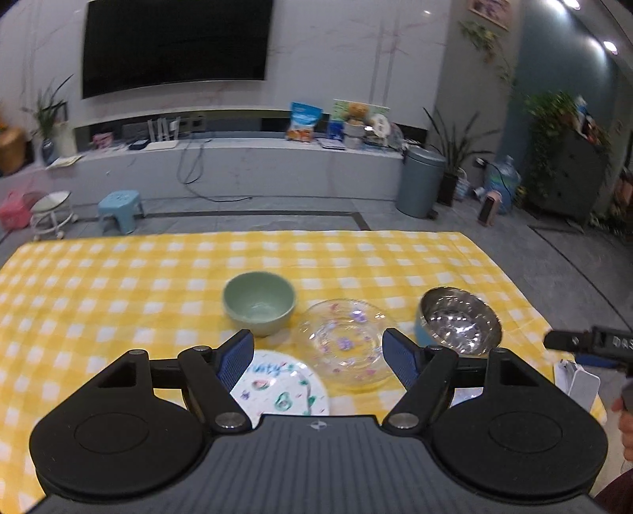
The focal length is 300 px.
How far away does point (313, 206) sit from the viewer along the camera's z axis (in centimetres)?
166.6

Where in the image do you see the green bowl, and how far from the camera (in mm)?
(259, 303), 404 mm

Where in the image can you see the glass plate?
(347, 339)

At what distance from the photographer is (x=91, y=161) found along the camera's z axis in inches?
51.11

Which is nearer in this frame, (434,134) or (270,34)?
(270,34)

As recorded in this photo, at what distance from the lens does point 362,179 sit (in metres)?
1.759

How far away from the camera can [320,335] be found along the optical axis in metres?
0.386

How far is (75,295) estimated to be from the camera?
372mm

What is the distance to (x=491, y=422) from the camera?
52mm

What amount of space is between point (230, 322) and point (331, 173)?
1.467 m

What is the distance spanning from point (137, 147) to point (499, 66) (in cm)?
262.7

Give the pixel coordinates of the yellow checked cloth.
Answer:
[119, 285]

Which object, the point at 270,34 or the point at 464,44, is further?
the point at 464,44

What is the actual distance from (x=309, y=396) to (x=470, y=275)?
1.406 ft

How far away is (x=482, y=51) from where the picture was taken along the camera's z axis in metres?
1.513

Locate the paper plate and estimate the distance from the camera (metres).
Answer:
(280, 389), 0.311 metres

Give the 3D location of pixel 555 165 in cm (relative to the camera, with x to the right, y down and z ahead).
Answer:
(211.9, -87.6, 188.7)

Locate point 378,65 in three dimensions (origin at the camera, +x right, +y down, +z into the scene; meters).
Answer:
(0.388, -1.265, 1.550)

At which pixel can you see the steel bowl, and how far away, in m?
(458,320), 0.376 m

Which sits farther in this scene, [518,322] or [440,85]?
[440,85]

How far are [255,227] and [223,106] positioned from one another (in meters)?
0.845

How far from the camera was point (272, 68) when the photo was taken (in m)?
1.468
